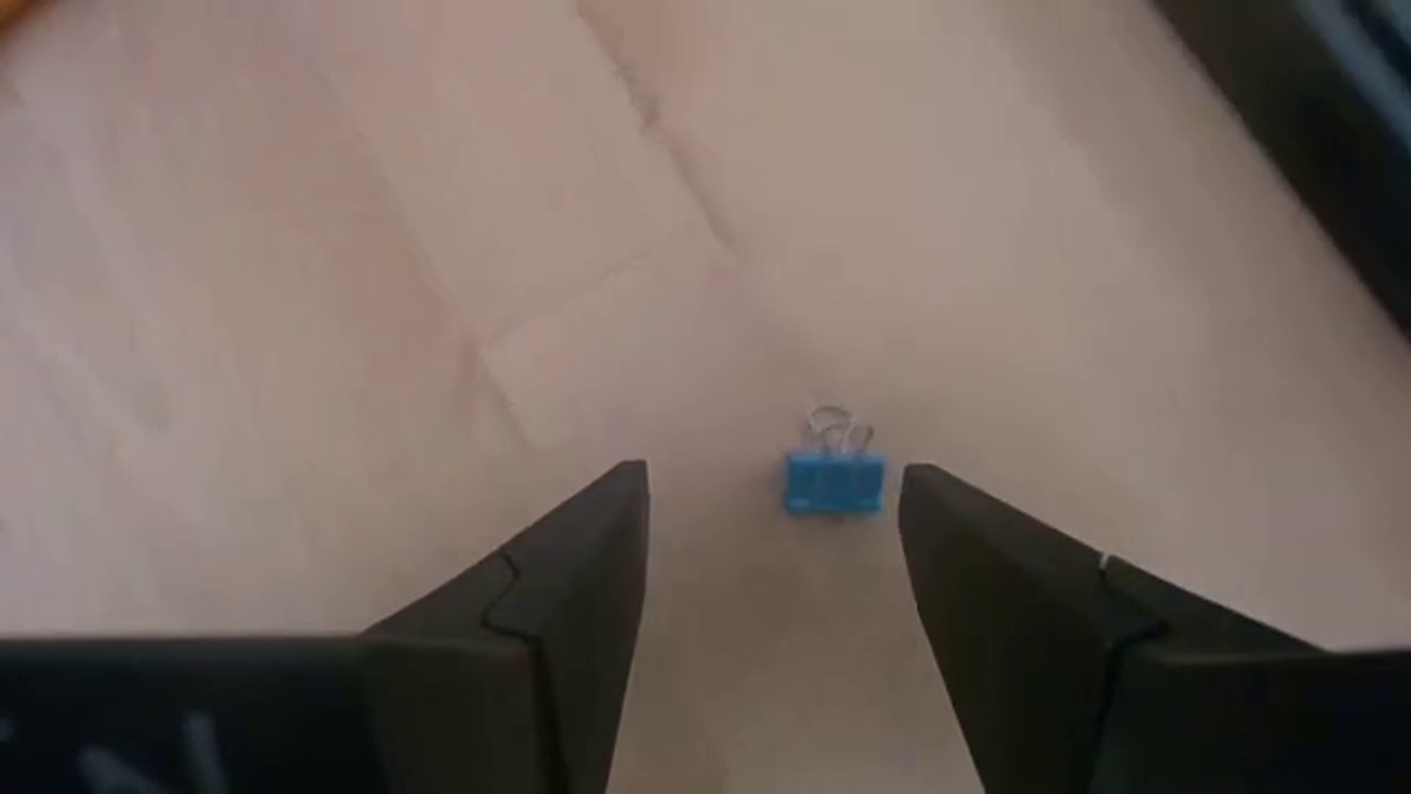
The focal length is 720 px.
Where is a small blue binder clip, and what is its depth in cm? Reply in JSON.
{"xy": [834, 484], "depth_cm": 12.0}
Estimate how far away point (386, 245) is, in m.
0.124
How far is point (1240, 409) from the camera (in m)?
0.128
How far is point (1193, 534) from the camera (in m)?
0.124
